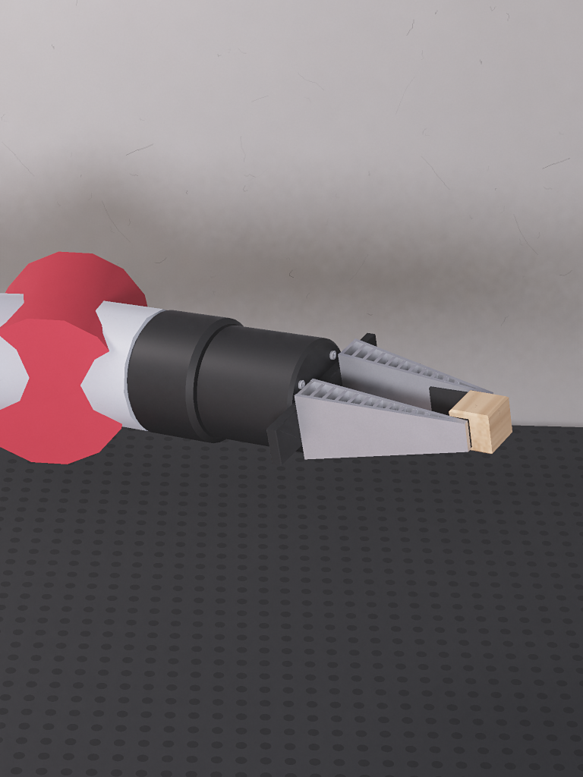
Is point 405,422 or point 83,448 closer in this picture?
point 405,422

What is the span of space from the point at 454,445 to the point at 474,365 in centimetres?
62.2

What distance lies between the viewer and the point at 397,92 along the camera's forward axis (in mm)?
1500

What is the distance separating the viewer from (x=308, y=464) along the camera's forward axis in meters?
1.534

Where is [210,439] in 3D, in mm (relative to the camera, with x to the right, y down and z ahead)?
(-45, 28, 1072)

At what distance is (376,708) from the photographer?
124.2 cm

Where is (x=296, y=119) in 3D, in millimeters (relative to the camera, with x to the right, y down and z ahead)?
(4, -210, 1508)

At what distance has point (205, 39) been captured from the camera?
147.8 cm

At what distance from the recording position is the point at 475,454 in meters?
1.562

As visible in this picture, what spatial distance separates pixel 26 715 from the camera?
121.9 centimetres

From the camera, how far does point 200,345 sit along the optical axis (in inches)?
41.37

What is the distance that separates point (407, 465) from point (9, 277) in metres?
0.354

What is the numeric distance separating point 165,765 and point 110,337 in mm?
279

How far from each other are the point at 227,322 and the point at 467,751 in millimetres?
329

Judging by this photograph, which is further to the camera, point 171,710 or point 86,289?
point 171,710

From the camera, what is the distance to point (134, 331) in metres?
1.074

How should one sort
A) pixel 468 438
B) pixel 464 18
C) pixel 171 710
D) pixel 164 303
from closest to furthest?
pixel 468 438 → pixel 171 710 → pixel 464 18 → pixel 164 303
